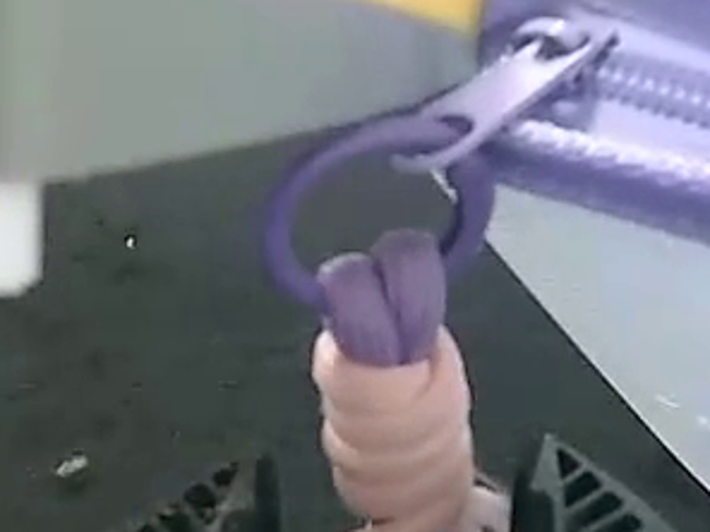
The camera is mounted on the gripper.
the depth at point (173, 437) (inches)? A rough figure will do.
roughly 11 inches
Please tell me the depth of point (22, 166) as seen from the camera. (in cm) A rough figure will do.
roughly 7 centimeters
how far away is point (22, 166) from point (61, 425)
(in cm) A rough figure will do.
roughly 23 centimeters
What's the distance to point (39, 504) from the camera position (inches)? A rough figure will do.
roughly 11 inches
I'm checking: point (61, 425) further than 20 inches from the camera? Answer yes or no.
no
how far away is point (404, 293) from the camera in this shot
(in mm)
roughly 114 millimeters
